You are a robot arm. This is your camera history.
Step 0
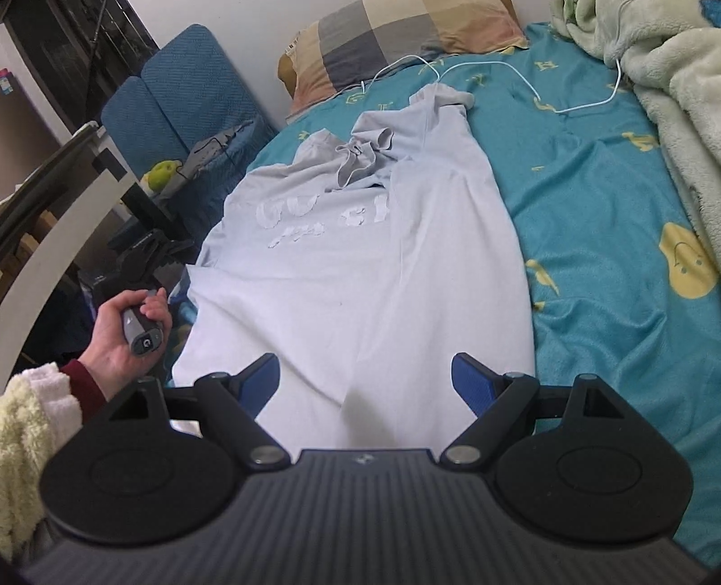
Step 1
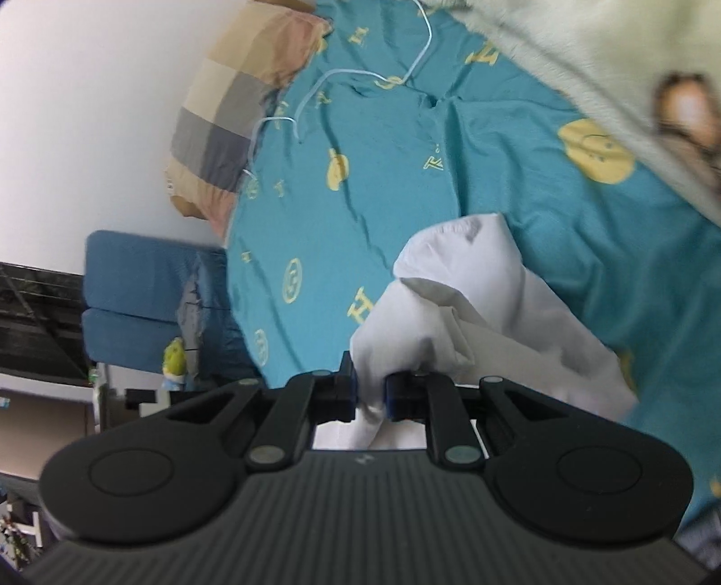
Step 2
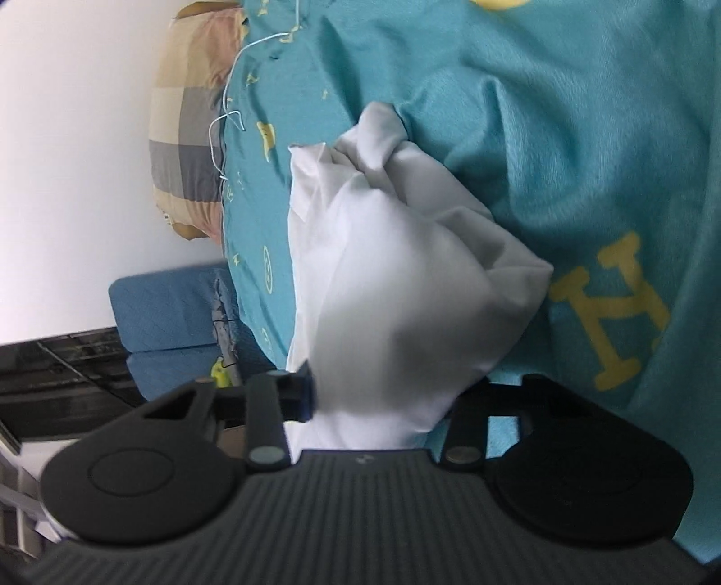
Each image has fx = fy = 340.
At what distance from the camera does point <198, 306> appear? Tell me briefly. Roughly 132.5 cm.
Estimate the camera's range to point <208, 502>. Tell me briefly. 4.1 cm.
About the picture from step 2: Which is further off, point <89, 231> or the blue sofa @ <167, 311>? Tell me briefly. I'd go with the blue sofa @ <167, 311>.
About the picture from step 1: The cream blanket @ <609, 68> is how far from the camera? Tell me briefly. 11.5 cm or so.
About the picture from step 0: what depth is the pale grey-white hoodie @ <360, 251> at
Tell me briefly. Somewhere near 32.2 cm.
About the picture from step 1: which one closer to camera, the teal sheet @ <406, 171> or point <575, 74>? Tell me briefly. Point <575, 74> is nearer.
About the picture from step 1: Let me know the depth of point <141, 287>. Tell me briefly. The camera is 120.0 cm from point <141, 287>.
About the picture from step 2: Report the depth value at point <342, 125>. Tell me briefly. It's about 24.5 cm away.
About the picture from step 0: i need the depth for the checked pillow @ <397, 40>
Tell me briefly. I'd estimate 75.3 cm.
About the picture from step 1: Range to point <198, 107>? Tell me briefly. It's about 82.5 cm away.
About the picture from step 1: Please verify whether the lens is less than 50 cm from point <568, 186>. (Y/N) Y
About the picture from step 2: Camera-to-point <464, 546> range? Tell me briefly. About 3.5 cm from the camera.
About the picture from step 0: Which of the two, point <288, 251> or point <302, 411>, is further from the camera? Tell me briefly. Point <288, 251> sits farther back.
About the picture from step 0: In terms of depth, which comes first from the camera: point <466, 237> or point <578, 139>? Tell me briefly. Point <466, 237>, it seems.
